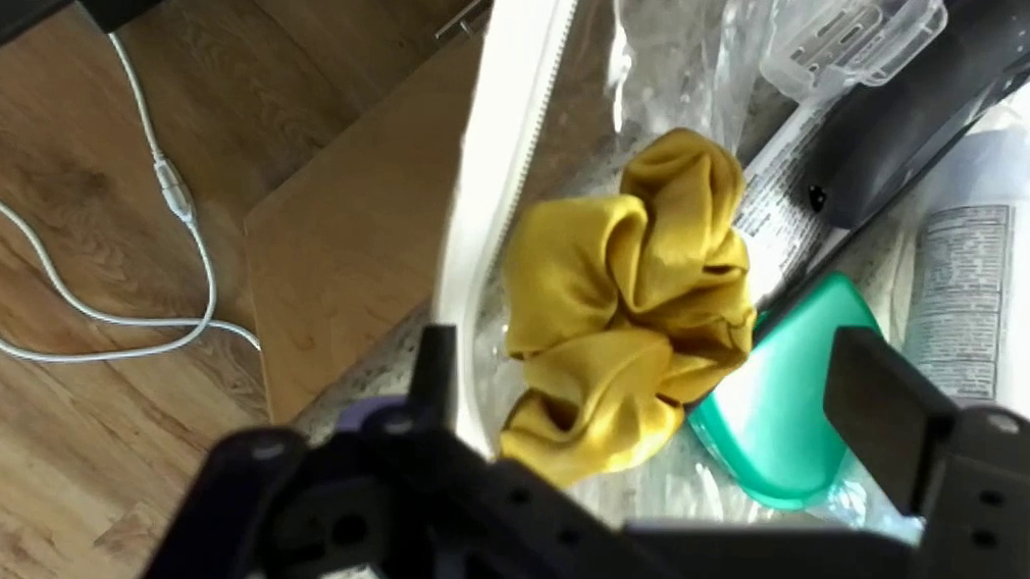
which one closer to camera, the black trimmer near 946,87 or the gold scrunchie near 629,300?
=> The gold scrunchie
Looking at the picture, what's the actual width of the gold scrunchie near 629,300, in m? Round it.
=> 0.06 m
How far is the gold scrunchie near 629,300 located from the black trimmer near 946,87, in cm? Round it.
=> 16 cm
